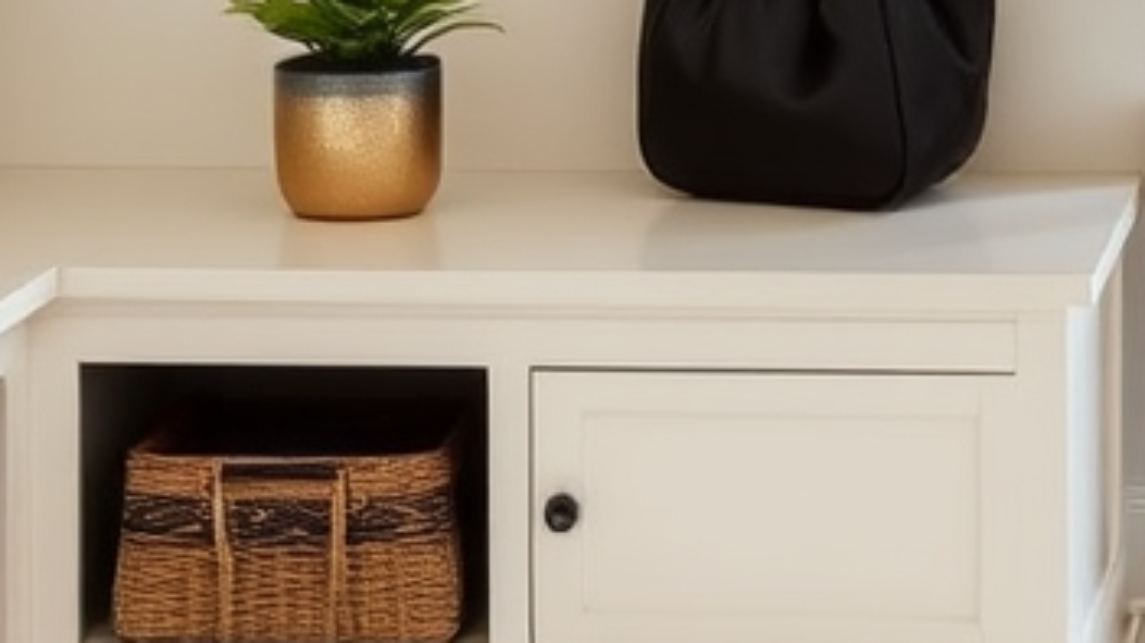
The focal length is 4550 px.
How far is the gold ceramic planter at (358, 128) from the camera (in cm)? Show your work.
Edges: (273, 139), (442, 139)
Physical size ≈ 14.8 cm
Apparent size = 442 - 273 = 169 px
Depth = focal length × physical size / apparent size = 4550 × 14.8 / 169 = 398.5 cm
